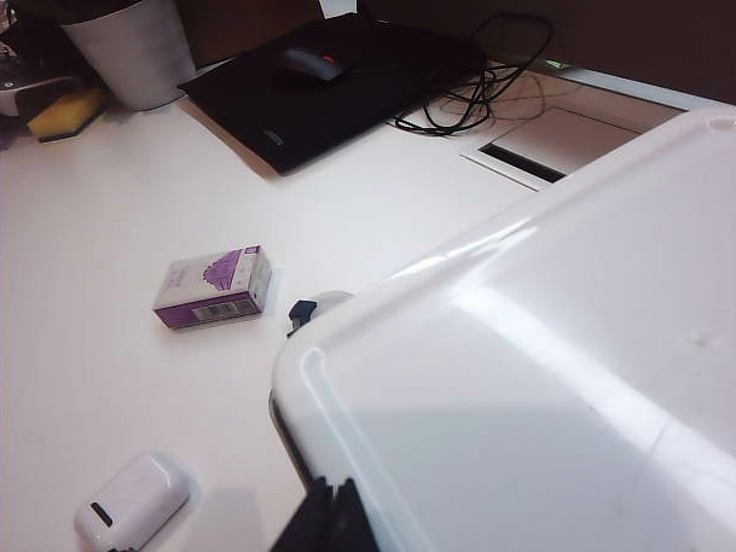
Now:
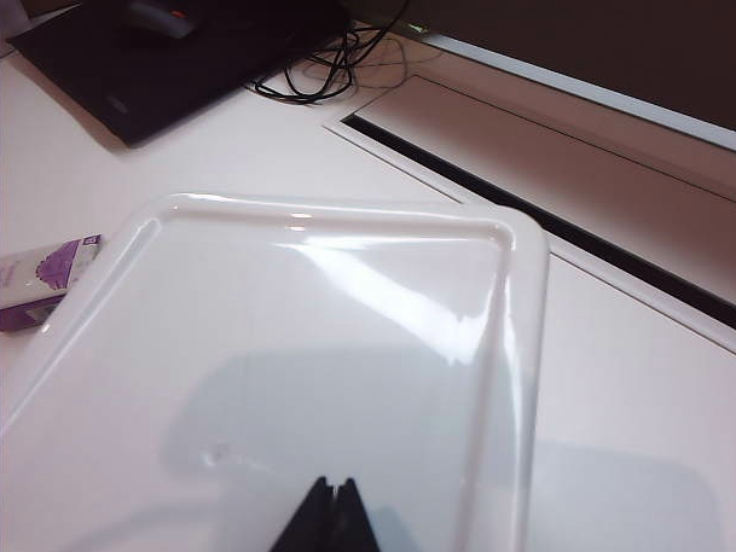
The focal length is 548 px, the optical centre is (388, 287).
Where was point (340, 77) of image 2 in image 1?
[477, 111]
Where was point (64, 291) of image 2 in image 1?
[228, 293]
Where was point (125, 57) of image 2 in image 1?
[279, 98]
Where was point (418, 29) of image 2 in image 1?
[556, 65]
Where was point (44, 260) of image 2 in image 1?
[210, 265]
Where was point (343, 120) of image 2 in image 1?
[481, 148]
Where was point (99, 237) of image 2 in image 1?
[259, 248]
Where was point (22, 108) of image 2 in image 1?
[188, 142]
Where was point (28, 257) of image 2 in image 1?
[196, 263]
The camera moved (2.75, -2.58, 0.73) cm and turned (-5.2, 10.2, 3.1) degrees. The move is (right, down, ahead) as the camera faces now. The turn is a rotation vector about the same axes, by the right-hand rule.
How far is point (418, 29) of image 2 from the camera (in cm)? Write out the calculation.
In image 1: (556, 65)
Lens distortion: small
Without the rotation = (556, 65) rotated by (5.2, -10.2, -3.1) degrees = (445, 8)
Parallax in x = 445 - 418 = 27 px
Pixels from centre = 445 - 388 = 57 px
Depth = (focal length * move right - pixels from centre * move ahead) / parallax = (548 * 2.75 - 57 * 0.73) / 27 = (1507 - 41.61) / 27 = 1465.39 / 27 = 54.3 cm
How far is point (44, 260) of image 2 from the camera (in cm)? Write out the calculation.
In image 1: (210, 265)
Lens distortion: small
Without the rotation = (210, 265) rotated by (5.2, -10.2, -3.1) degrees = (90, 224)
Parallax in x = 90 - 44 = 46 px
Pixels from centre = 90 - 388 = -298 px
Depth = (focal length * move right - pixels from centre * move ahead) / parallax = (548 * 2.75 - (-298) * 0.73) / 46 = (1507 - (-217.54)) / 46 = 1724.54 / 46 = 37.5 cm
